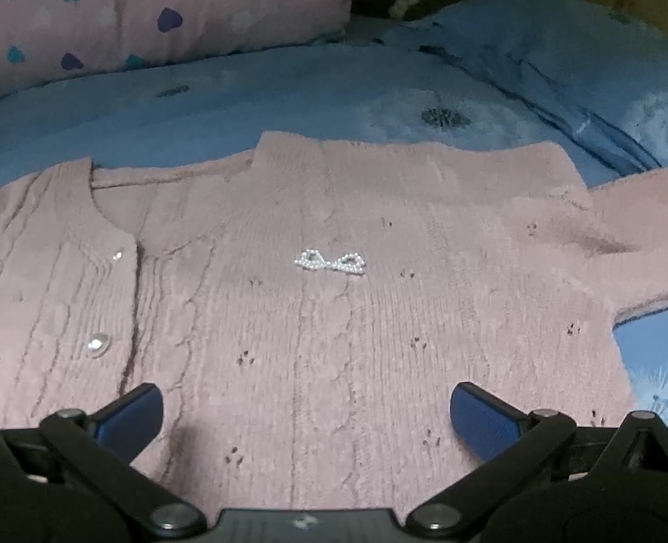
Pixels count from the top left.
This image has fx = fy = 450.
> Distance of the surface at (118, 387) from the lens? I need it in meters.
Roughly 0.166 meters
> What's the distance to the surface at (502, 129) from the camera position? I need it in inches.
Roughly 15.1 inches
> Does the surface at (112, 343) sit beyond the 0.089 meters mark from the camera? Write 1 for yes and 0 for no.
1
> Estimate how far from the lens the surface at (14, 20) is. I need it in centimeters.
Roughly 53.9 centimeters
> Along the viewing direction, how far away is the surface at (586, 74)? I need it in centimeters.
Roughly 39.3 centimeters
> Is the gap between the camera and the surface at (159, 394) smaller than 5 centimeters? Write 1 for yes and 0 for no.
0
